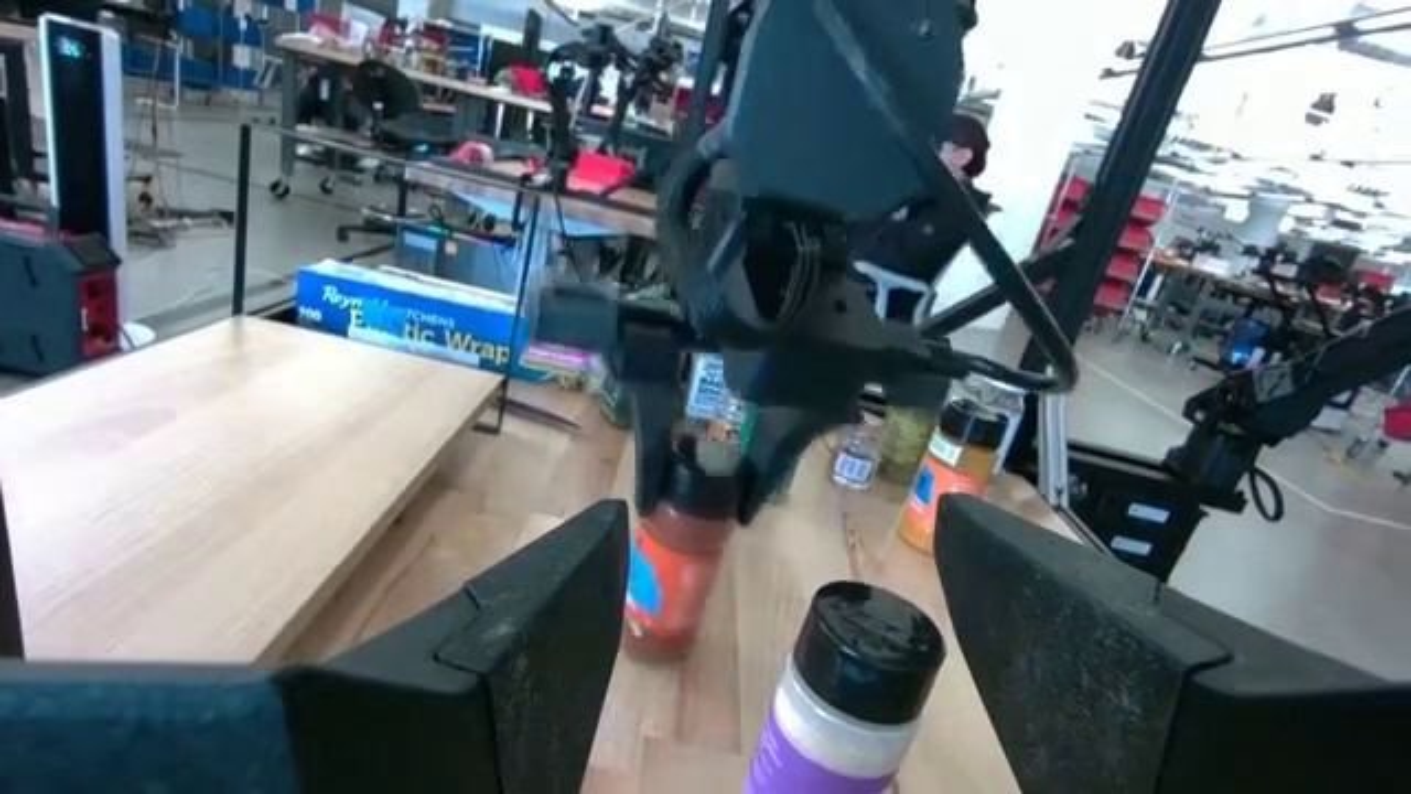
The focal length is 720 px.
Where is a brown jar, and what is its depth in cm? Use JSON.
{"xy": [684, 532], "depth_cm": 31.9}
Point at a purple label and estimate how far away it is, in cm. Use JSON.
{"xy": [781, 759], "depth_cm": 22.6}
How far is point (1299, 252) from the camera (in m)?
3.969
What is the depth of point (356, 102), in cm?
354.2
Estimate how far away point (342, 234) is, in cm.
358.9
